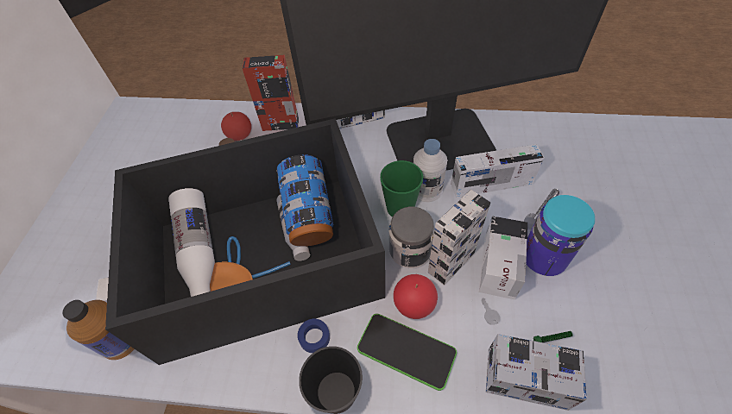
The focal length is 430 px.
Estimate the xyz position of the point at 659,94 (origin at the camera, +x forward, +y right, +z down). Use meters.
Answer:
(2.283, 1.544, -0.592)

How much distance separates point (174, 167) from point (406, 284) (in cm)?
45.9

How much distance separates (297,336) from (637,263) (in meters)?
0.633

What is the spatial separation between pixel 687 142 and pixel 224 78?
89.02 inches

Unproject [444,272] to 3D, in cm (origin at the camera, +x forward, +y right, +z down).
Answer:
(75.7, 13.6, 11.4)

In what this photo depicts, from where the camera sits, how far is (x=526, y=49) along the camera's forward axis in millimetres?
837

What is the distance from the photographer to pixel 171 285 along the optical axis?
81.3 centimetres

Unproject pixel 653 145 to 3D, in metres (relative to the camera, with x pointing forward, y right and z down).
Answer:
(0.968, 0.641, -0.137)

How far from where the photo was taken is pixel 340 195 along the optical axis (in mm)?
919

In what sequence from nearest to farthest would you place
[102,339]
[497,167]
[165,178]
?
[102,339]
[165,178]
[497,167]

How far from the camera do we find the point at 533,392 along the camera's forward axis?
0.628 meters

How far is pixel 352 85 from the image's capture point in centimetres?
80.6

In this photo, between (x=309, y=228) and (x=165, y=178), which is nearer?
(x=309, y=228)

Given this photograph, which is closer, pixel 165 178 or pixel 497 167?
pixel 165 178

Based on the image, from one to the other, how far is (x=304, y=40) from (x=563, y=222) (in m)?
0.510

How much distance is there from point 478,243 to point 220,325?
0.487m

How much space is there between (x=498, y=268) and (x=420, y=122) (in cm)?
43.7

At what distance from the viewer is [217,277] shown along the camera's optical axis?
2.621 feet

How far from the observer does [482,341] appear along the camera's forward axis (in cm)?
73.1

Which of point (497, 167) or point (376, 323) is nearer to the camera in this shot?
point (376, 323)

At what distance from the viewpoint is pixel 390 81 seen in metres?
0.819

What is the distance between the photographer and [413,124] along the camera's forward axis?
40.28 inches

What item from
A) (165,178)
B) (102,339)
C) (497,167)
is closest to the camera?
(102,339)
